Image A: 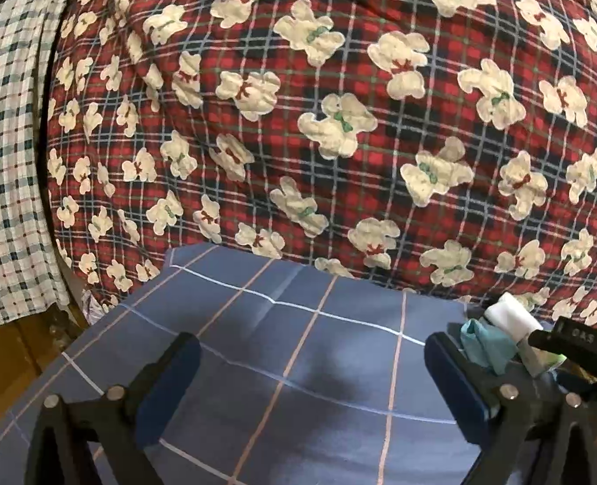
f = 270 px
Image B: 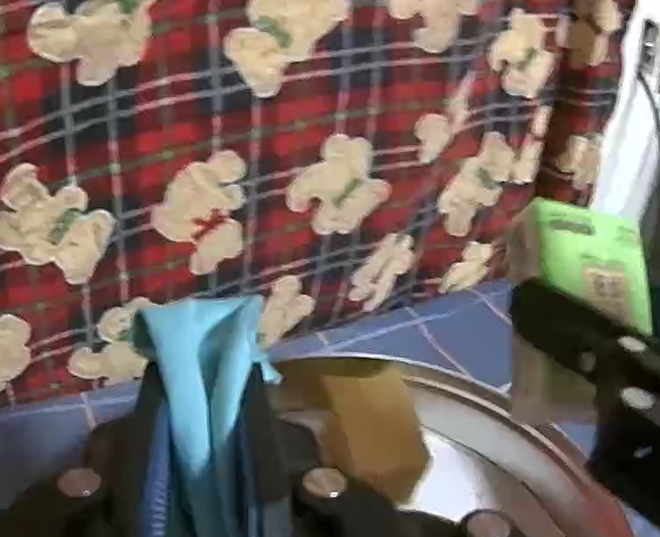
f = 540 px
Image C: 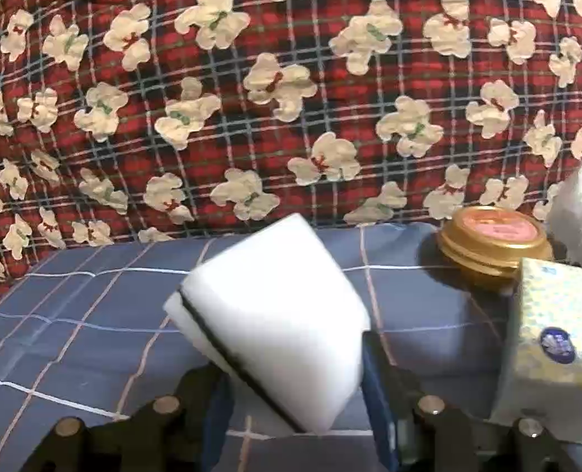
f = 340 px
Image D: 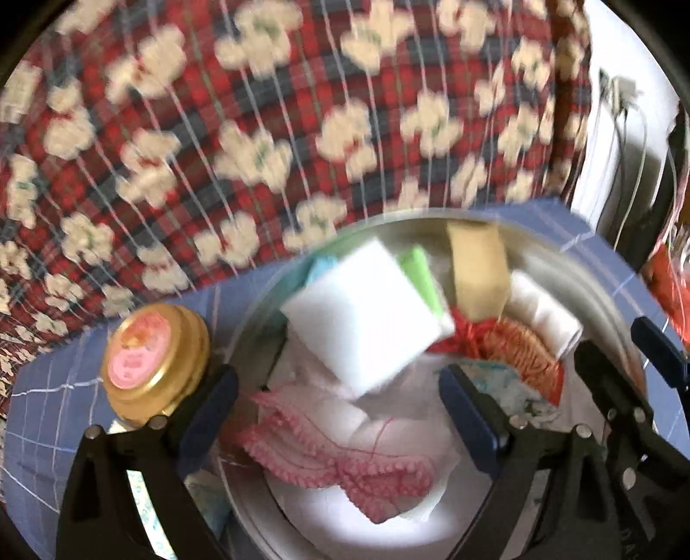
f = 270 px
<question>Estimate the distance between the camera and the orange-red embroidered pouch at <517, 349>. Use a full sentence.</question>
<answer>Measured from the camera, the orange-red embroidered pouch at <517, 349> is 13.7 cm away.</answer>
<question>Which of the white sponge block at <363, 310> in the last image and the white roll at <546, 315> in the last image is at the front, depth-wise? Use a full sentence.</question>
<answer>Between the white sponge block at <363, 310> in the last image and the white roll at <546, 315> in the last image, the lens is nearest to the white sponge block.</answer>
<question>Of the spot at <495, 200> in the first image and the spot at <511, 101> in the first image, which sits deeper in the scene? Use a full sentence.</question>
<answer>Depth comparison of the spot at <495, 200> in the first image and the spot at <511, 101> in the first image: the farther is the spot at <495, 200> in the first image.</answer>
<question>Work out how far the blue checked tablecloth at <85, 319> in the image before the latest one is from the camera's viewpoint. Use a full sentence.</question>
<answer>The camera is separated from the blue checked tablecloth at <85, 319> in the image before the latest one by 28.1 cm.</answer>
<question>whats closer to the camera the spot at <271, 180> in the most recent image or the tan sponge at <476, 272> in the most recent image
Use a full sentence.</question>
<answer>The nearer to the camera, of the spot at <271, 180> in the most recent image and the tan sponge at <476, 272> in the most recent image, is the tan sponge at <476, 272> in the most recent image.</answer>
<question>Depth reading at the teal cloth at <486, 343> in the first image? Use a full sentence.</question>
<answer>The teal cloth at <486, 343> in the first image appears at a camera distance of 21.3 cm.</answer>
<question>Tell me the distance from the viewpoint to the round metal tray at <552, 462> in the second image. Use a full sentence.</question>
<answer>The round metal tray at <552, 462> in the second image appears at a camera distance of 28.1 cm.</answer>
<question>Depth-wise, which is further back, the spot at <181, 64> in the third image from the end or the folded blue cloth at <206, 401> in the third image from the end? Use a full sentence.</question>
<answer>Between the folded blue cloth at <206, 401> in the third image from the end and the spot at <181, 64> in the third image from the end, the one that lies farther from the camera is the spot at <181, 64> in the third image from the end.</answer>
